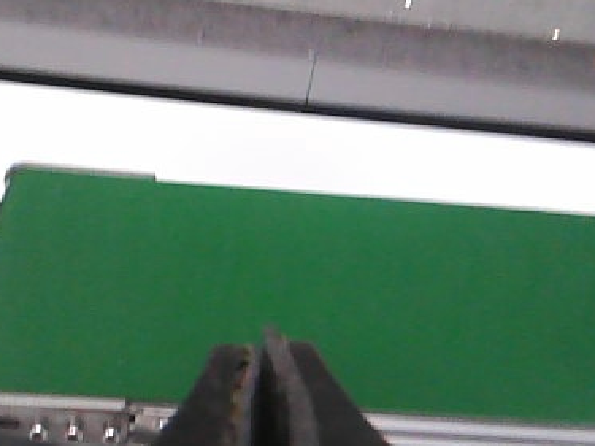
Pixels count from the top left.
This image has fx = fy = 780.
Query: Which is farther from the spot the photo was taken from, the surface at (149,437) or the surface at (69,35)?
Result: The surface at (69,35)
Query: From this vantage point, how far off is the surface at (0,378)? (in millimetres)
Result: About 312mm
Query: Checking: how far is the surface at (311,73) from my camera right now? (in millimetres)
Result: About 605mm
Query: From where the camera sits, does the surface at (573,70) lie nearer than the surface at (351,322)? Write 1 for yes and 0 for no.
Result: 0
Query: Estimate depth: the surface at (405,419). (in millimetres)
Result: About 335mm
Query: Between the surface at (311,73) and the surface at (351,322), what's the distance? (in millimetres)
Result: About 287mm
